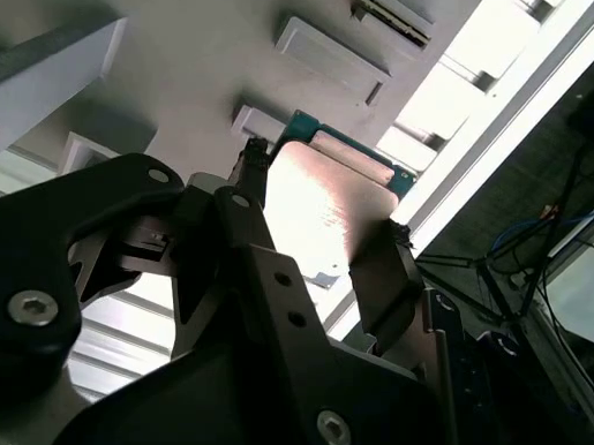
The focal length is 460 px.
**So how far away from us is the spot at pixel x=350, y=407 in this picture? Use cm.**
About 6.7 cm.

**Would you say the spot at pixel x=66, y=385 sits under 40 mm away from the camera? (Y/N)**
N.

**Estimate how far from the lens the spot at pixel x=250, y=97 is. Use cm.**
About 23.9 cm.

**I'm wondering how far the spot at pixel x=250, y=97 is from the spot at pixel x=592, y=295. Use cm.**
About 136.5 cm.

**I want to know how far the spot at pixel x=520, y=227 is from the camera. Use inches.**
About 51.0 in.

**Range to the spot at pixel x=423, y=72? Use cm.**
About 23.3 cm.

